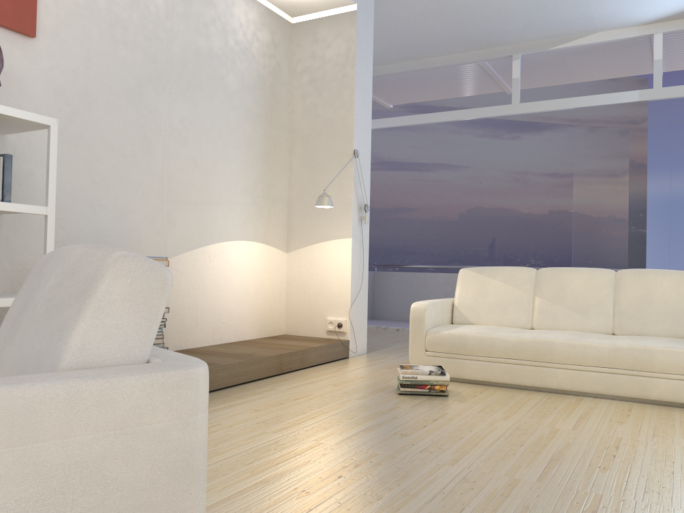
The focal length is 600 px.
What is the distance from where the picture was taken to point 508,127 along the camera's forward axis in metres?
12.7

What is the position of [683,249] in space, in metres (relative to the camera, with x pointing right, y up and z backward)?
(3.66, 0.07, -6.48)

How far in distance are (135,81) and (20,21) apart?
0.87m

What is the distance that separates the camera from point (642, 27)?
264 inches

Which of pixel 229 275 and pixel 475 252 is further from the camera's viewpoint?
pixel 475 252

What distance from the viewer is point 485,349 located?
428 cm

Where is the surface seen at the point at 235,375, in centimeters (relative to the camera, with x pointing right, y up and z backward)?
(-72, -80, -406)

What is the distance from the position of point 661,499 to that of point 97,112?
146 inches

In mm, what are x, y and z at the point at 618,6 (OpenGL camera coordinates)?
(2856, 2585, -6239)

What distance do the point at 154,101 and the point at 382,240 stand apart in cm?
810

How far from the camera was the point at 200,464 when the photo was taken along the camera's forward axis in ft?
4.60

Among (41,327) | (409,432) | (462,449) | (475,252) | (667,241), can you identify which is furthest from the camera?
(475,252)

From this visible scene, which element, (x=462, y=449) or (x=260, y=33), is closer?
(x=462, y=449)

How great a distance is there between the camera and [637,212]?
670cm

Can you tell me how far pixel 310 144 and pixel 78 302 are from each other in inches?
178

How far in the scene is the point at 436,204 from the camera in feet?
40.5

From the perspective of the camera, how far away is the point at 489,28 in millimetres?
6891

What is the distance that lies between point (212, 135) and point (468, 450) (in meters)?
3.27

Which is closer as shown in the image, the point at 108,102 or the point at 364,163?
the point at 108,102

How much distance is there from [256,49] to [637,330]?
153 inches

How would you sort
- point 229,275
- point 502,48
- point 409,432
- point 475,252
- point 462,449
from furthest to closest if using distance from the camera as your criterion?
point 475,252 > point 502,48 > point 229,275 > point 409,432 > point 462,449

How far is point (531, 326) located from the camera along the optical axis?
4.70 meters

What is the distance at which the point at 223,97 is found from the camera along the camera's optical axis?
500 cm
